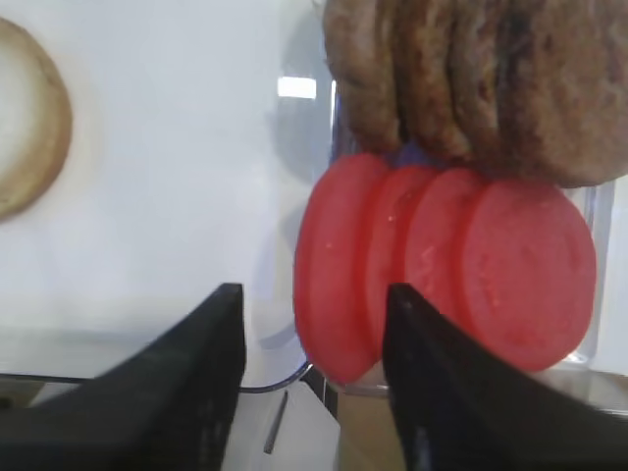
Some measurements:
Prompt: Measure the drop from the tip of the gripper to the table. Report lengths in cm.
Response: 10.3

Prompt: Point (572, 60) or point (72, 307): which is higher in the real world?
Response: point (572, 60)

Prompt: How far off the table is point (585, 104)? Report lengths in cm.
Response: 5.0

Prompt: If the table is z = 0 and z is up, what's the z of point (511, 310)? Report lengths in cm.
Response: 3.3

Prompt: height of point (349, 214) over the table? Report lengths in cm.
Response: 6.2

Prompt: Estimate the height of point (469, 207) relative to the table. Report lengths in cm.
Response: 3.9

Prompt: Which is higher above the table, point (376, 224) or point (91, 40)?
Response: point (376, 224)

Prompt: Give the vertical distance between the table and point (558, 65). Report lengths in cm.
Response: 6.2

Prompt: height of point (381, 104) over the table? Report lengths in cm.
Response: 6.8

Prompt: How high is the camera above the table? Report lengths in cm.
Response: 22.6

